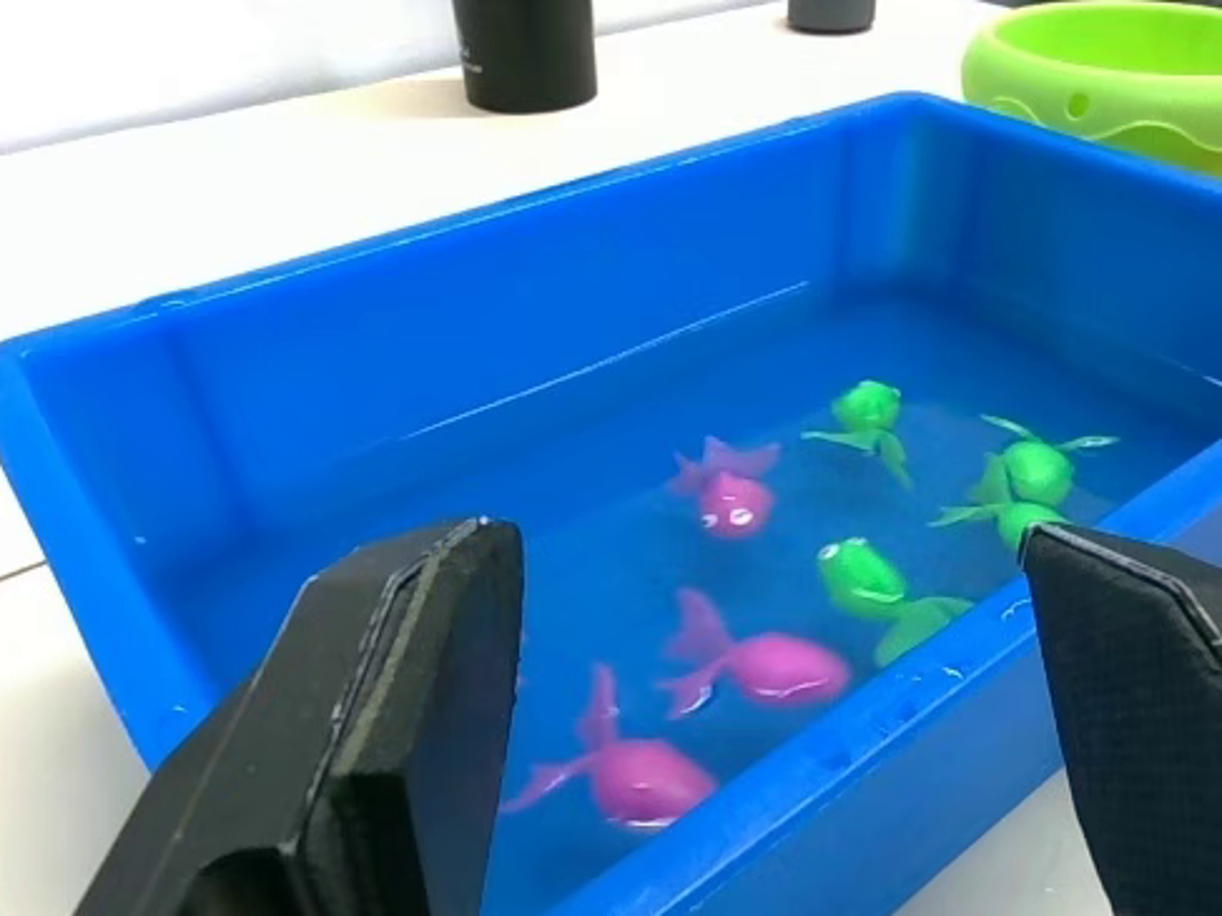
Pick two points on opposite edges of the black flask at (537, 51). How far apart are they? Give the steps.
Actual size ~ 8.1 cm
Endpoints: (460, 56), (593, 49)
Size in pixels = sqrt((593 - 460)**2 + (56 - 49)**2) = 133 px
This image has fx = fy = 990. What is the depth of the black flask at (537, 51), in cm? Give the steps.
Distance = focal length * actual size / size in pixels = 990 * 8.1 / 133 = 60.3 cm
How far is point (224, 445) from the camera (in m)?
0.241
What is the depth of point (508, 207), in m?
0.263
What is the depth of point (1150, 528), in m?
0.147
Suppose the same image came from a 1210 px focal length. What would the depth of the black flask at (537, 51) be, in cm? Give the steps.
Distance = focal length * actual size / size in pixels = 1210 * 8.1 / 133 = 73.7 cm
